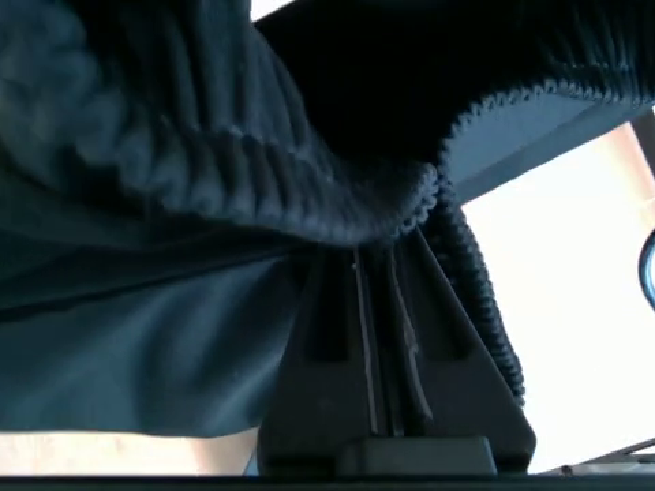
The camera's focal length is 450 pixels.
- What's the distance to the spot at (597, 343) from the camera position? Round it.
- approximately 136 centimeters
- How far from the spot at (493, 202) is the spot at (597, 214)? Round it.
- approximately 37 centimeters
- How far back from the lens is the spot at (523, 213)? Round it.
- approximately 140 centimeters
- What's the depth of the spot at (576, 187) in this frame? Round it.
- approximately 144 centimeters
- Report the depth value at the spot at (597, 194). Round it.
- approximately 145 centimeters
